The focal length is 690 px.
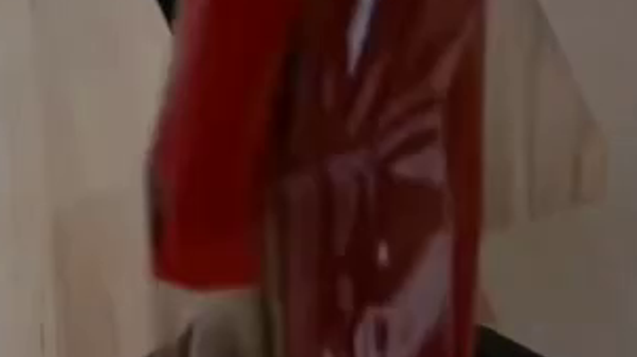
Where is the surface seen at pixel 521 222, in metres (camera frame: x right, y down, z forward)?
(0.057, 0.013, 0.196)

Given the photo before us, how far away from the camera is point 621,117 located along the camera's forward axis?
200mm

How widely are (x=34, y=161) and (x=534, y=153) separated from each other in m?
0.178

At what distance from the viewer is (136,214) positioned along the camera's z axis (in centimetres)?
23.4

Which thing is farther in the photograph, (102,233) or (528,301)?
(102,233)

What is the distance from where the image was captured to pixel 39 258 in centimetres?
23.8

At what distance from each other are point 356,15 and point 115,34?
209 millimetres

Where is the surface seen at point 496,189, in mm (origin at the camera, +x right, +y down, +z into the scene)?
(51, 3, 202)

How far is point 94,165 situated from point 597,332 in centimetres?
17.4

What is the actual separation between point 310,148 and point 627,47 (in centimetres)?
16.1

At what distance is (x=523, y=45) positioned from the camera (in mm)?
217

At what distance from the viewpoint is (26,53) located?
0.278 m

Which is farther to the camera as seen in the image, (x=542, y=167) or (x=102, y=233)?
(x=102, y=233)

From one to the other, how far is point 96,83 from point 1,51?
0.180ft

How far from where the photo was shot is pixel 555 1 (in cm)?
22.0

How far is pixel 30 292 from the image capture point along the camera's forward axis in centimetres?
23.4

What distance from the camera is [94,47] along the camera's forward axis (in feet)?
0.877

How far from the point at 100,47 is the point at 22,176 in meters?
0.058

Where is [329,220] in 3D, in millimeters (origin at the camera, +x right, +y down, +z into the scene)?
(1, 5, 79)

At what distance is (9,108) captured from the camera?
0.269 m
